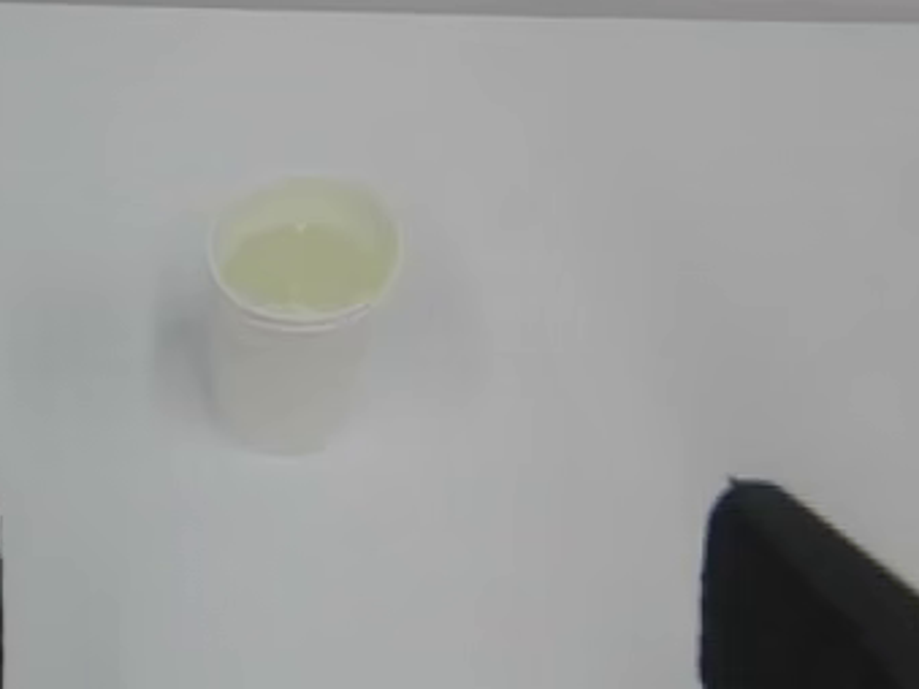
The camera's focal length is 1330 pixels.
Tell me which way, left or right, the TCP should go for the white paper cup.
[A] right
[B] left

B

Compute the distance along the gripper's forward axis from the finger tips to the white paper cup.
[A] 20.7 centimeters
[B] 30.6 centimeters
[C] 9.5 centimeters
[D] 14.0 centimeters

B

